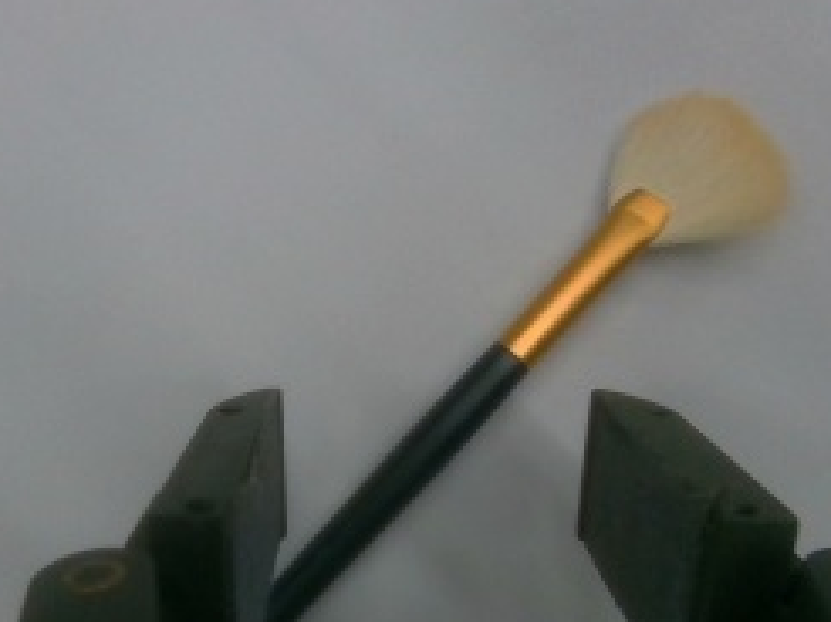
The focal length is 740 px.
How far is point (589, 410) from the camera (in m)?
0.115
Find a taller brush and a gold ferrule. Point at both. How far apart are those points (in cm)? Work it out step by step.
Taller brush: at (697, 167), depth ≈ 11.9 cm
Gold ferrule: at (633, 221), depth ≈ 11.7 cm
Gap in the image plane ≈ 1.5 cm
Depth gap = 11.9 - 11.7 = 0.2 cm
Distance = sqrt(gap in the image plane^2 + depth gap^2) = sqrt(1.5^2 + 0.2^2) = 1.5 cm
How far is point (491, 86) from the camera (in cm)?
12.3
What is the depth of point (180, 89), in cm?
12.5
